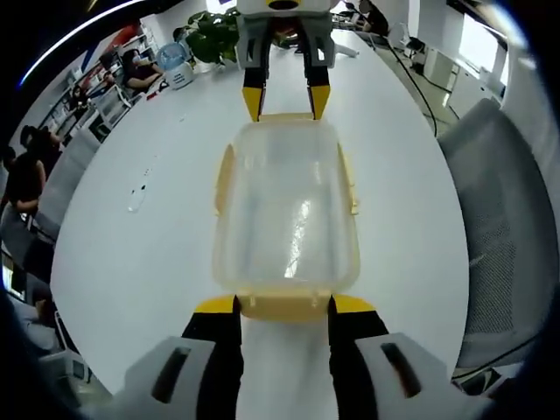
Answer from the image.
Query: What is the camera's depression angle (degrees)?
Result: 62
